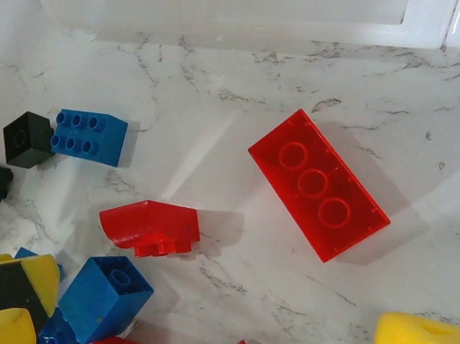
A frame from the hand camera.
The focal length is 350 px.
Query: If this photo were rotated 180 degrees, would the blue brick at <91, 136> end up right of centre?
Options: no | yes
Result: yes
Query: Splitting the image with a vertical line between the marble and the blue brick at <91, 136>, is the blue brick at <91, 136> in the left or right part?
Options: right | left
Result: left
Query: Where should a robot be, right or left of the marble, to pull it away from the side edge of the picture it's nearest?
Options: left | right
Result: left
